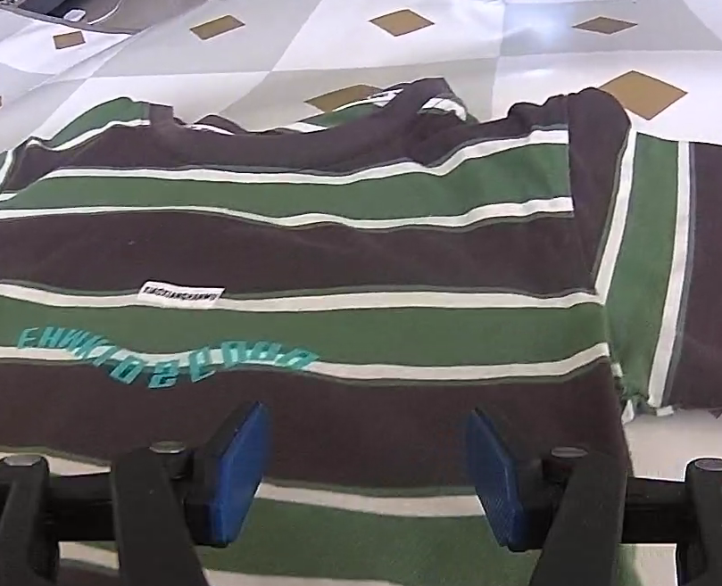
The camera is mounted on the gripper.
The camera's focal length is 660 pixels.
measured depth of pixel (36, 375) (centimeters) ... 25.2
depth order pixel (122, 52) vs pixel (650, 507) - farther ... pixel (122, 52)
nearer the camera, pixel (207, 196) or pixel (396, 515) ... pixel (396, 515)
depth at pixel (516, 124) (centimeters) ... 29.3
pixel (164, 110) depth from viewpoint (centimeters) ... 39.2
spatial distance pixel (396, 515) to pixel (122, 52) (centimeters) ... 52.0
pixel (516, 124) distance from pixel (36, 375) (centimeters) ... 23.8
